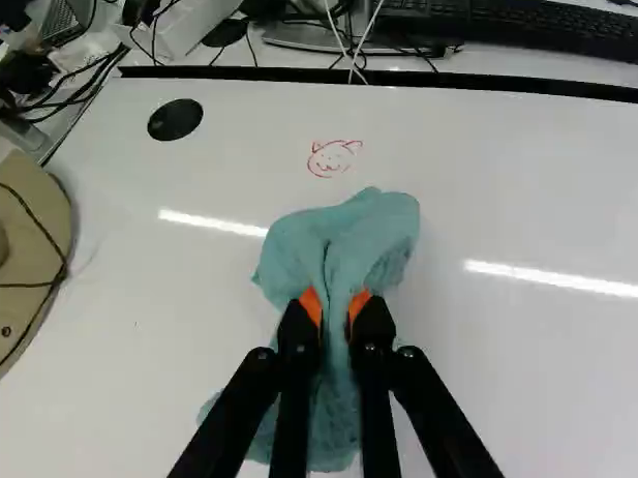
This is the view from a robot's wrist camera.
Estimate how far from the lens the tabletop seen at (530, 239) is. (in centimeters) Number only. 25.3
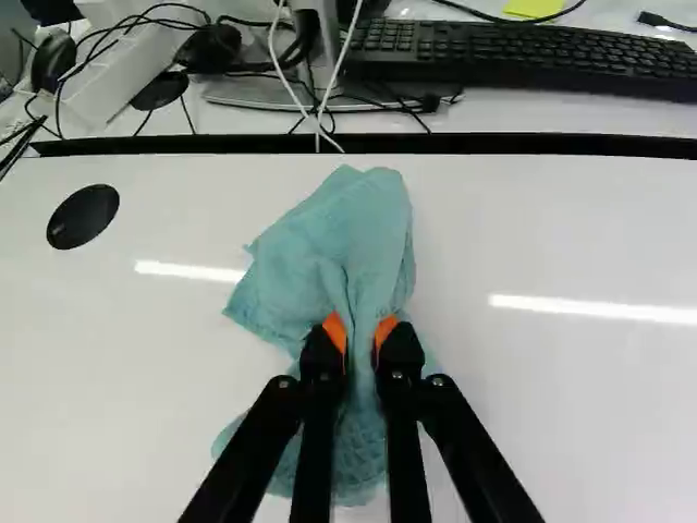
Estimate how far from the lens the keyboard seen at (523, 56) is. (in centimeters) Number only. 29.1
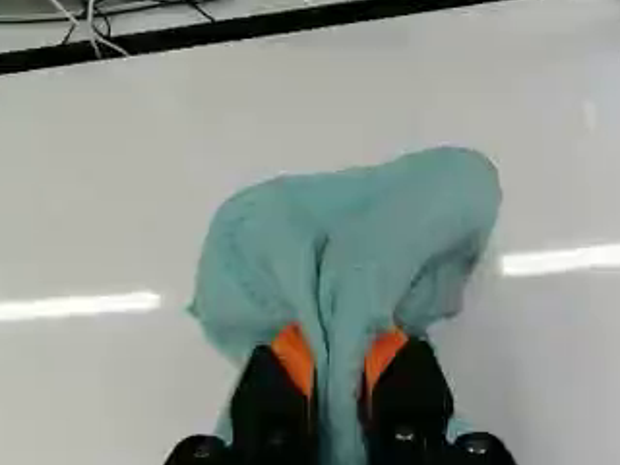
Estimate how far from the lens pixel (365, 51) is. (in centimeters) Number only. 46.1
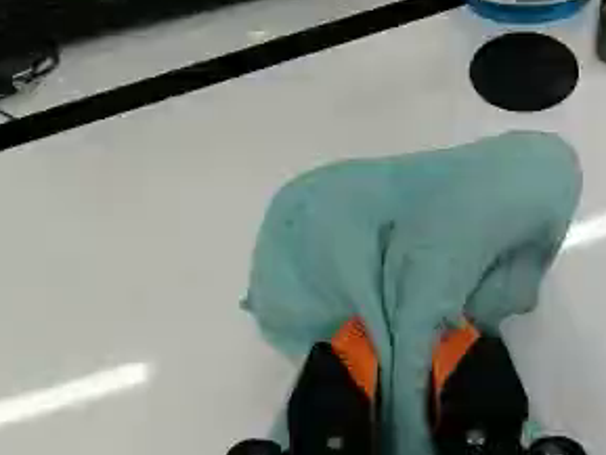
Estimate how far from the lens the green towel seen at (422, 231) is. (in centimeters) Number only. 14.6
